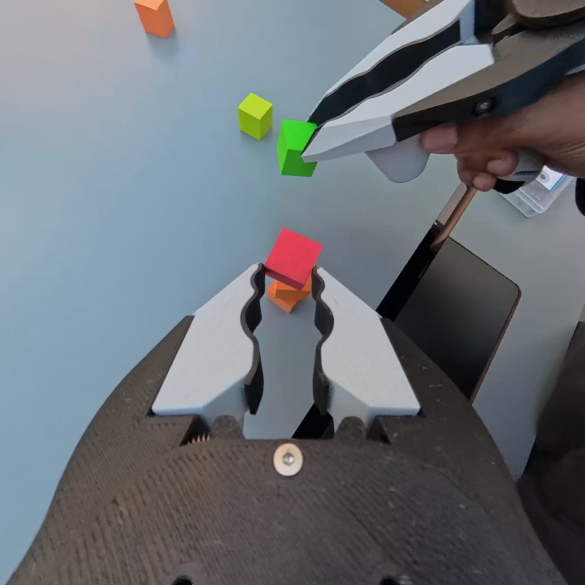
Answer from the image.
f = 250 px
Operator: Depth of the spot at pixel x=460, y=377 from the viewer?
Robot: Its depth is about 9 inches.
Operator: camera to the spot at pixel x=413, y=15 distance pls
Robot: 5 inches from the camera.
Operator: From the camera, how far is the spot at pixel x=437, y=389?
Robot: Somewhere near 3 inches.
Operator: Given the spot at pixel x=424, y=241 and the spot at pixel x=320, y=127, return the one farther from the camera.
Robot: The spot at pixel x=424, y=241, it's more distant.
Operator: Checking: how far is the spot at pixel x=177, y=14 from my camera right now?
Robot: 12 inches from the camera.
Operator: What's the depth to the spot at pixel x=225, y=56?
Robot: I'd estimate 12 inches.
